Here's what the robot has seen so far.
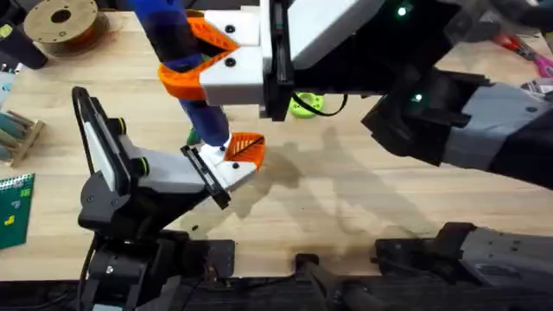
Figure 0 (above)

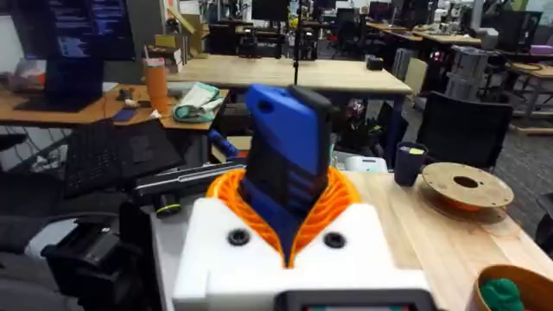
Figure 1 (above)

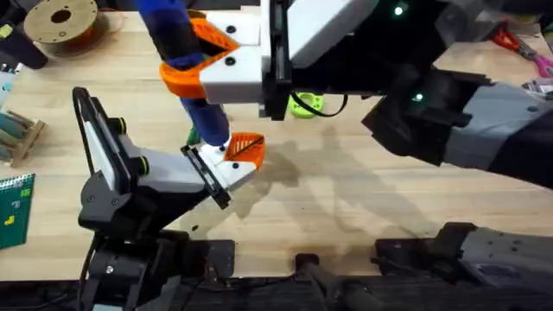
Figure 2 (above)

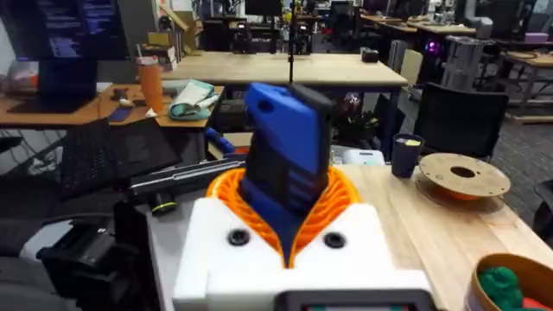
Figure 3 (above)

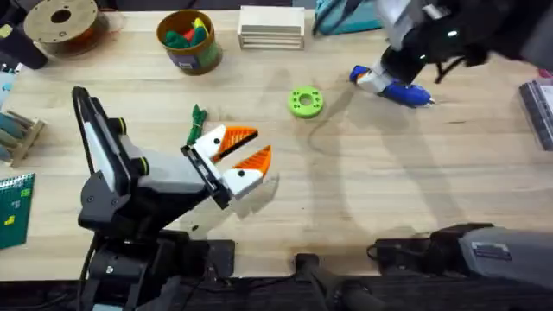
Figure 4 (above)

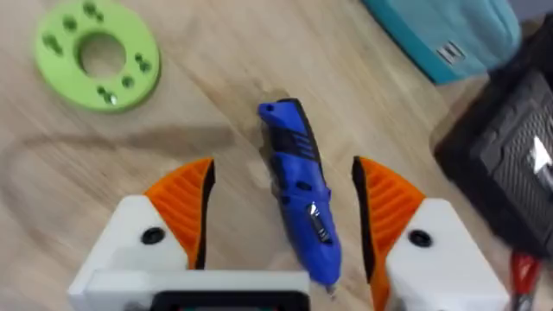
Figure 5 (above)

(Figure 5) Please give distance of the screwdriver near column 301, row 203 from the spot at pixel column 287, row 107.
0.3 feet.

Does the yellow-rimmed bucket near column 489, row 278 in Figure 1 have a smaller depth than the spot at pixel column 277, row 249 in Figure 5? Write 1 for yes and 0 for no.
0

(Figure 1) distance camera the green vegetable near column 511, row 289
1.4 feet.

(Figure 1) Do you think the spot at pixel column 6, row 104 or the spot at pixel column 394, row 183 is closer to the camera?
The spot at pixel column 394, row 183.

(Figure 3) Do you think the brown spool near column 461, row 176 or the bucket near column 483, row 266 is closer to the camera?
The bucket.

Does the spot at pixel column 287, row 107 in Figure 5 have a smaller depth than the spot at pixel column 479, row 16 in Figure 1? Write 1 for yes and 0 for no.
1

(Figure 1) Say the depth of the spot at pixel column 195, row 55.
10.0 feet.

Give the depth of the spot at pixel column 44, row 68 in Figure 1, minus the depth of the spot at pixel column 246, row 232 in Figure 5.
5.2 feet.

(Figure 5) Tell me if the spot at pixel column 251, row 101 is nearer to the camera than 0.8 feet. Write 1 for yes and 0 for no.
0

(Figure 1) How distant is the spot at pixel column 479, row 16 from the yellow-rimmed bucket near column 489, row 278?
14.6 feet.

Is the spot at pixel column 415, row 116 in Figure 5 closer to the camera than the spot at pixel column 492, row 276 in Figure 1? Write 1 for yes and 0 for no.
1

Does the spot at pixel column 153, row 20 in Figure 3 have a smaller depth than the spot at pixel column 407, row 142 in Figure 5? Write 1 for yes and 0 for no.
0

